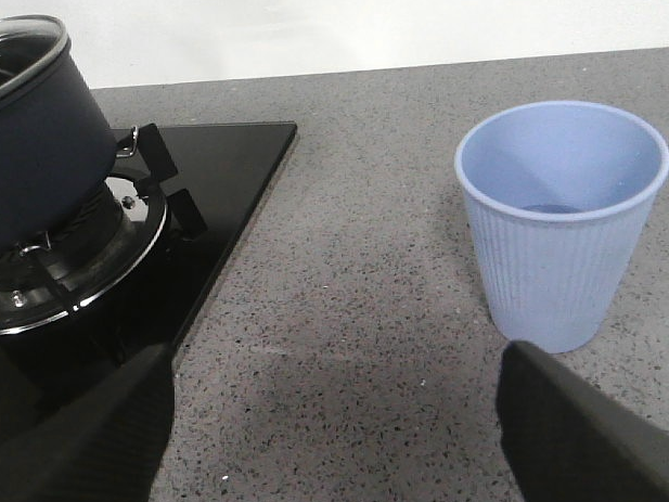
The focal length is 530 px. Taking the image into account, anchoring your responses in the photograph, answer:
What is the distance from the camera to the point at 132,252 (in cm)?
39.3

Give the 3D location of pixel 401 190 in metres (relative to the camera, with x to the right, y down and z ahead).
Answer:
(0.051, -0.046, 0.399)

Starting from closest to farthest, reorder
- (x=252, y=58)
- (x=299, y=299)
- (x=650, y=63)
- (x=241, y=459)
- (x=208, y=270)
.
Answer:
(x=241, y=459) → (x=299, y=299) → (x=208, y=270) → (x=650, y=63) → (x=252, y=58)

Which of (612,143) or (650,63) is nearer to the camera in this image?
(612,143)

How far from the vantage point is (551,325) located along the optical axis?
0.254 meters

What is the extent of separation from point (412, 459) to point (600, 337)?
117mm

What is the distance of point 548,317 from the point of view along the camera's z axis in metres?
0.248

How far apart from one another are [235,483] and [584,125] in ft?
0.782

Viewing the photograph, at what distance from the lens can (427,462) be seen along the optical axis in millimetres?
252

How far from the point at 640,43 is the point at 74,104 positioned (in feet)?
1.508

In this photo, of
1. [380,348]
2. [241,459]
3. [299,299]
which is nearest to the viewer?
[241,459]

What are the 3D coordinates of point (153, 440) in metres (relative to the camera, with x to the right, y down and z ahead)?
(-0.032, 0.033, 0.095)

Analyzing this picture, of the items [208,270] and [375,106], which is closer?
[208,270]

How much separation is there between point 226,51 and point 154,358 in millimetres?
530

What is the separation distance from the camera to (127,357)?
331mm

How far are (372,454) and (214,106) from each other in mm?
416

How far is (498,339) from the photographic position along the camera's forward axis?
28.9cm

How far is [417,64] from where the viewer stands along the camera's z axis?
1.743 feet

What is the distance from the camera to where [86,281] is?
0.373 metres

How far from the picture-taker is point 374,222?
37.9 centimetres

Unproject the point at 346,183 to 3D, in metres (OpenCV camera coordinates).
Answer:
(0.009, -0.053, 0.419)

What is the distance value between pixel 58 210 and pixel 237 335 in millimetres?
137

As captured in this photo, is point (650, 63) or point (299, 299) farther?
point (650, 63)
